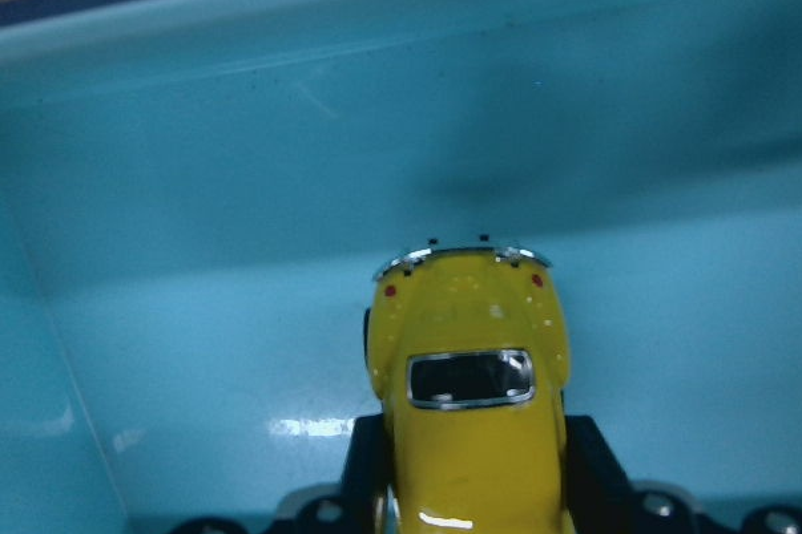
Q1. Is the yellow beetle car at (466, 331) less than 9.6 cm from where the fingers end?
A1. Yes

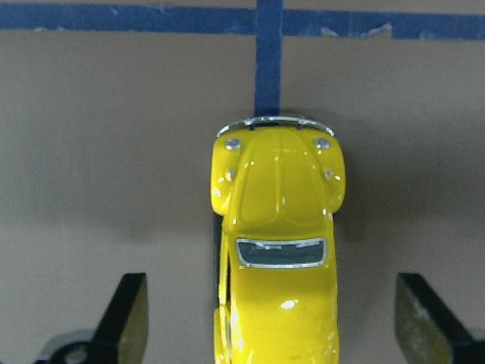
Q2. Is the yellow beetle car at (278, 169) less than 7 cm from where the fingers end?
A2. Yes

